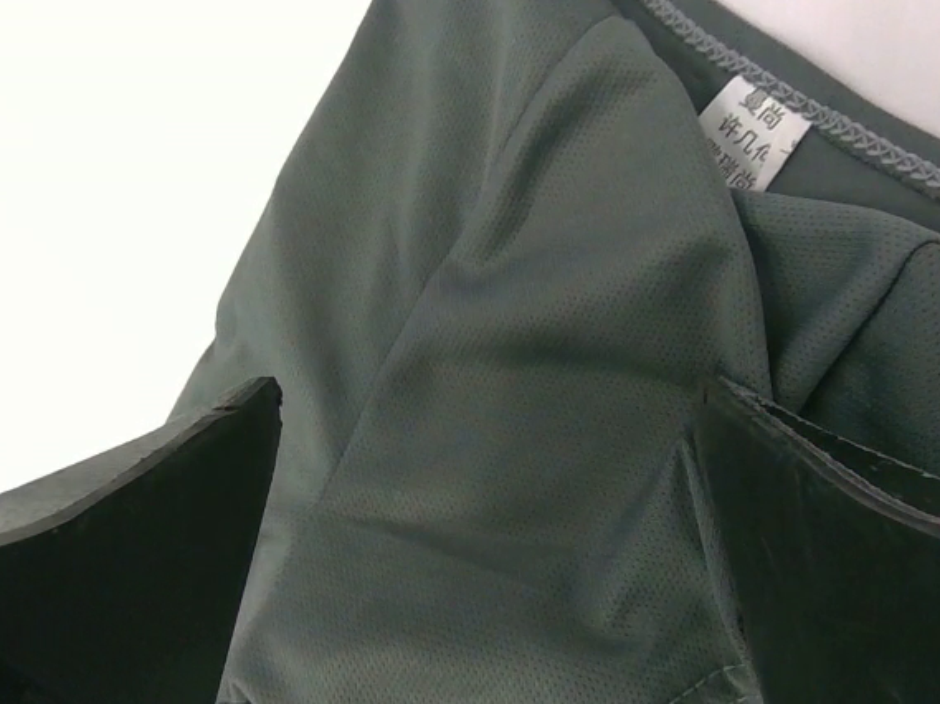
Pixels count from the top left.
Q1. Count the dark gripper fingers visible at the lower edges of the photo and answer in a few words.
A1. Two gripper fingers

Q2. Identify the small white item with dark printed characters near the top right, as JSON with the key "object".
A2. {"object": "label"}

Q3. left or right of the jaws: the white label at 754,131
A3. right

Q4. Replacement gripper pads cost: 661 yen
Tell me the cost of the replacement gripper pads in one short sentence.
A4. The replacement gripper pads cost 661 yen.

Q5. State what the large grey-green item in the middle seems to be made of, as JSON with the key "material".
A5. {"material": "fabric"}

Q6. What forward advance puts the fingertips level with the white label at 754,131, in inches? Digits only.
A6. 1.7

